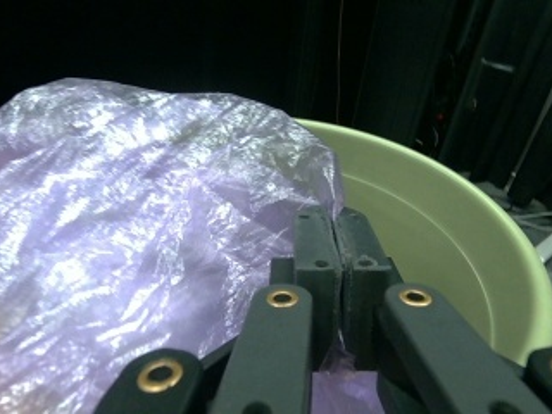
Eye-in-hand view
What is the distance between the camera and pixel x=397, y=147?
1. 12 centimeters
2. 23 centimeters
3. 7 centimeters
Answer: 2
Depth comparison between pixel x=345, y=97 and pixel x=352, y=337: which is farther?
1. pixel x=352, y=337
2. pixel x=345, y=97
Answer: 2
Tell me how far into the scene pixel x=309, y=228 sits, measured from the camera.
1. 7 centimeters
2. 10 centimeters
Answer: 2
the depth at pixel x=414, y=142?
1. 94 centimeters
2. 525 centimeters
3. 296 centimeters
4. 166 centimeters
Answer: 4
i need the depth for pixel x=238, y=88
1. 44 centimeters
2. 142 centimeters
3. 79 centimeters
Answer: 2
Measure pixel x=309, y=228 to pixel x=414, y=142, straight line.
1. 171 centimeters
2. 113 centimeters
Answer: 1
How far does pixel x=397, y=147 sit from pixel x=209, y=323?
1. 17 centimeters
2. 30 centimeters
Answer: 1
